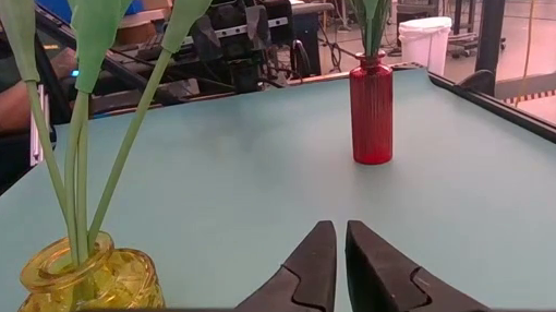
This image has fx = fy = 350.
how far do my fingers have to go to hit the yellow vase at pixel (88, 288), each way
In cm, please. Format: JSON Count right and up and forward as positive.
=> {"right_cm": -12.4, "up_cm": -6.1, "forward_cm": 5.2}
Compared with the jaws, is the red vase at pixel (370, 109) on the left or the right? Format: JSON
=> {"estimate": "right"}
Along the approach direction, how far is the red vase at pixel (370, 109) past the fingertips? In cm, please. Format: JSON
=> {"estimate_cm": 33.5}
